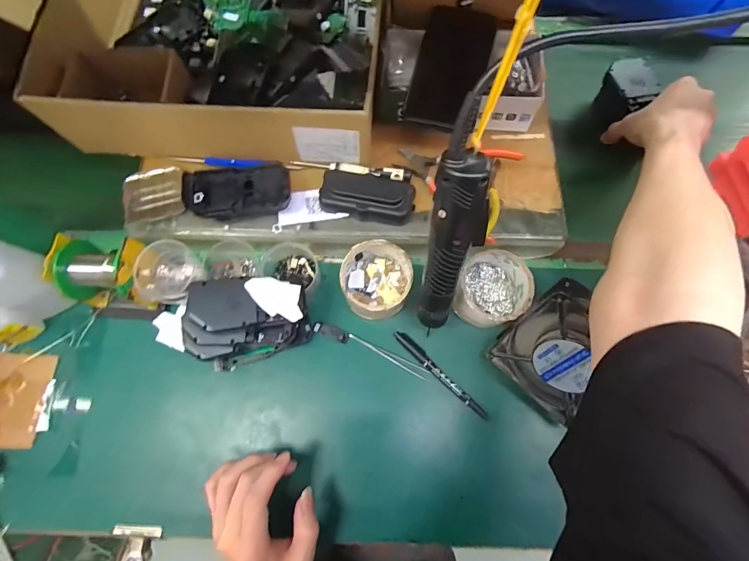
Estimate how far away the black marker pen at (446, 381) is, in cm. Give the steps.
Edge pixels: (395, 331), (484, 419)
Actual size across the view ≈ 14.7 cm
Size in the image = √((484 - 395)² + (419 - 331)²) = 125 px
Focal length ≈ 360 px
Distance from the camera = focal length · actual size / size in the image = 360 · 14.7 / 125 = 42.3 cm
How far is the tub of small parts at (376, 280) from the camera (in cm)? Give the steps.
Edge pixels: (376, 239), (376, 320)
Actual size across the view ≈ 9.6 cm
Size in the image = 320 - 239 = 81 px
Distance from the camera = focal length · actual size / size in the image = 360 · 9.6 / 81 = 42.7 cm
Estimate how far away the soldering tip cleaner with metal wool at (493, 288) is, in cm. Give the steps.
Edge pixels: (455, 290), (535, 290)
Actual size across the view ≈ 9.3 cm
Size in the image = 535 - 455 = 80 px
Distance from the camera = focal length · actual size / size in the image = 360 · 9.3 / 80 = 41.9 cm
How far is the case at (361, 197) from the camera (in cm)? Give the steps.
Edge pixels: (319, 190), (414, 203)
Actual size across the view ≈ 11.0 cm
Size in the image = √((414 - 319)² + (203 - 190)²) = 96 px
Distance from the camera = focal length · actual size / size in the image = 360 · 11.0 / 96 = 41.2 cm
